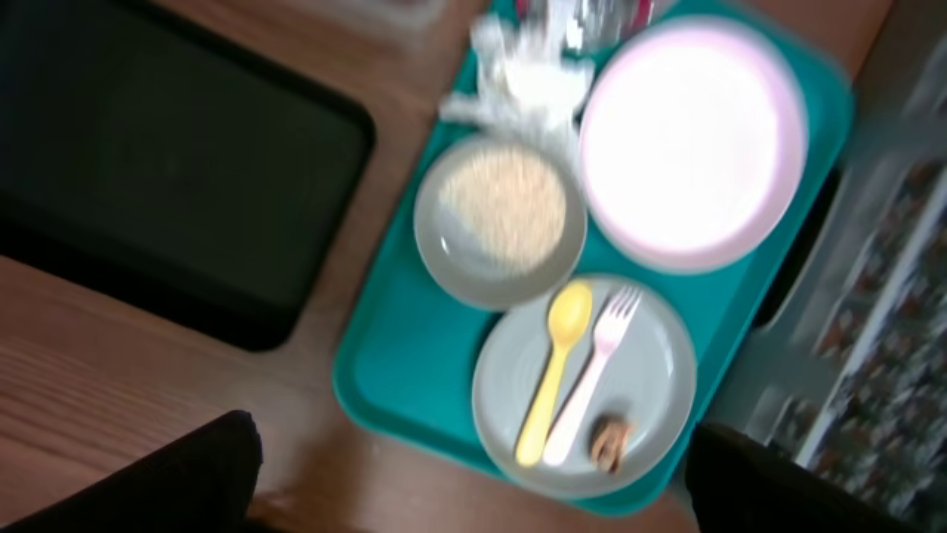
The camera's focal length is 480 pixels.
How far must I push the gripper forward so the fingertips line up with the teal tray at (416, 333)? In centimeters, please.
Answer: 25.1 centimeters
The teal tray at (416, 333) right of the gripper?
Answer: No
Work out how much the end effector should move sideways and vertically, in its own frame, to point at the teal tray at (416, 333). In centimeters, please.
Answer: Left: 4.6 centimeters / down: 14.4 centimeters
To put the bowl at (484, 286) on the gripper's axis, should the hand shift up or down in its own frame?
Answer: Down
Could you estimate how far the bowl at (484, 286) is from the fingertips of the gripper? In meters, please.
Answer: 0.270 meters
